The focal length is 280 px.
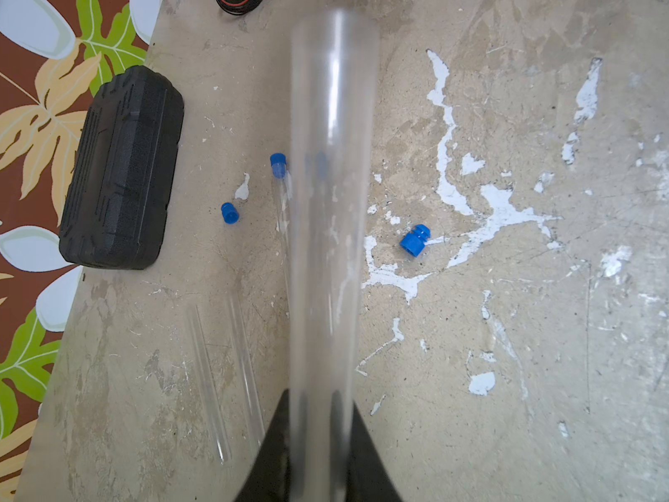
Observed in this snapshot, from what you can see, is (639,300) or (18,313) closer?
(639,300)

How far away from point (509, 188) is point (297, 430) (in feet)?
0.673

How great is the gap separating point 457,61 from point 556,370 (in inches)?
8.67

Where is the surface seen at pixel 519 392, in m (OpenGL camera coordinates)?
(0.112, -0.080, -0.180)

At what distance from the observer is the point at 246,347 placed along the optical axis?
270mm

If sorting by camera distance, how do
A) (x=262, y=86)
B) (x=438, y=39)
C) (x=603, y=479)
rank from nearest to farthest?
(x=603, y=479) < (x=438, y=39) < (x=262, y=86)

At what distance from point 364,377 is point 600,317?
0.148 meters

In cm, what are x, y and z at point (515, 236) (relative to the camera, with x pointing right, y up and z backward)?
(12.0, 0.9, -19.6)

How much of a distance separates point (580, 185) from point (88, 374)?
1.881ft

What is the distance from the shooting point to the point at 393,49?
0.860 feet

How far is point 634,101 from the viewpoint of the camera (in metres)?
0.184

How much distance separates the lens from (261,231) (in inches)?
11.41

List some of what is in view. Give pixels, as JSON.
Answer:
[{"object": "clear test tube", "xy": [328, 195]}]

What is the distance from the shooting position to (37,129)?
1.266 ft

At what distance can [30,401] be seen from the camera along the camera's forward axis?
0.419 meters

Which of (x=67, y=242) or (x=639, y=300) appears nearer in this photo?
(x=639, y=300)

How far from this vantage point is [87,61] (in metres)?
0.426

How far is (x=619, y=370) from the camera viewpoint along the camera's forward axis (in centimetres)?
16.5
